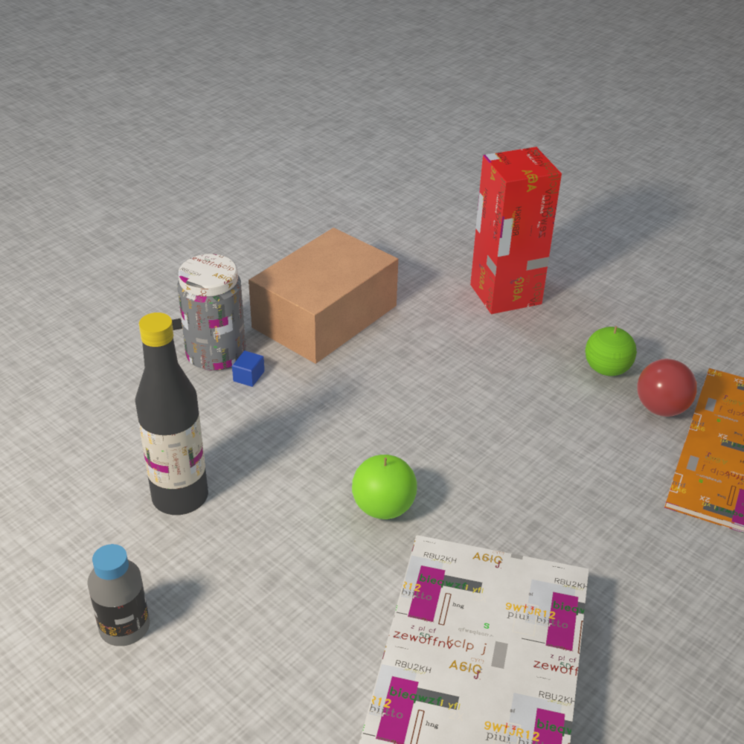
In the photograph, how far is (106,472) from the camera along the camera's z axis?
1151 mm

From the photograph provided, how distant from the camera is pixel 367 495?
1072 millimetres

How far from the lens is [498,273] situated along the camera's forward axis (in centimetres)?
133.9

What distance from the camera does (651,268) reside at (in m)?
1.47

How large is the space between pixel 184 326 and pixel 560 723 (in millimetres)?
632

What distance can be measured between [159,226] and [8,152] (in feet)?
1.12

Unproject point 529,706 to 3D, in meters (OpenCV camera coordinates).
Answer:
(0.134, 0.285, 0.902)

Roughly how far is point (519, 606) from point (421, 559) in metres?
0.10

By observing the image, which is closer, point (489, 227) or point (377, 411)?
point (377, 411)

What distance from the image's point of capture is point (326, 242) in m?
1.37

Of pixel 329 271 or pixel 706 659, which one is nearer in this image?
pixel 706 659

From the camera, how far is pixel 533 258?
52.88 inches

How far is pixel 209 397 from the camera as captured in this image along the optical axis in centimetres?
124.7

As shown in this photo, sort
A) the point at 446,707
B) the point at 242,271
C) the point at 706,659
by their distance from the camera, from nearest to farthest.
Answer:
the point at 446,707 < the point at 706,659 < the point at 242,271

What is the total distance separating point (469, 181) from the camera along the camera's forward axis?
163.8cm

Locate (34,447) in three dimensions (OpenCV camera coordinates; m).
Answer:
(-0.375, 0.084, 1.178)

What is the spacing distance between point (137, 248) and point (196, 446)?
50.9cm
